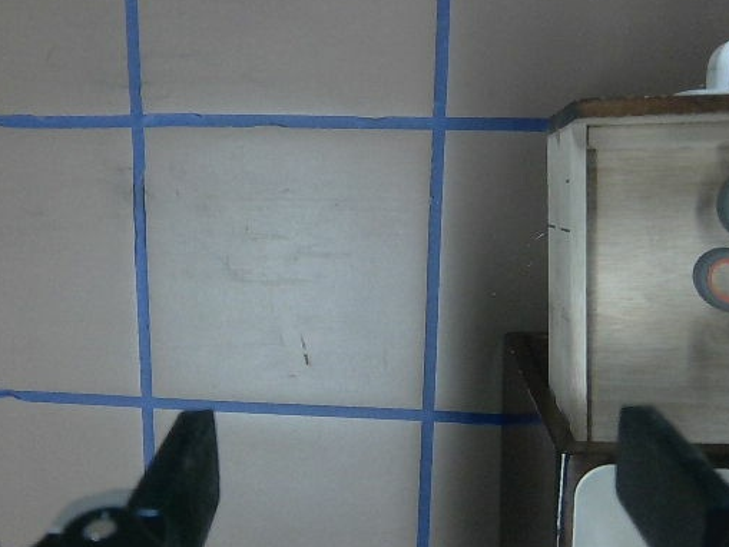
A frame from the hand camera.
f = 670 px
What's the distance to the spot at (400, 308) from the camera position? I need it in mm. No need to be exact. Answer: 541mm
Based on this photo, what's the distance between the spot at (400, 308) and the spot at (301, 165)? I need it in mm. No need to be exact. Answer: 139mm
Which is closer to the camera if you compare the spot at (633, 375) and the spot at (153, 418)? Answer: The spot at (633, 375)
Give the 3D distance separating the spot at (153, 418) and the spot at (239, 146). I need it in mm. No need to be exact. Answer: 244mm
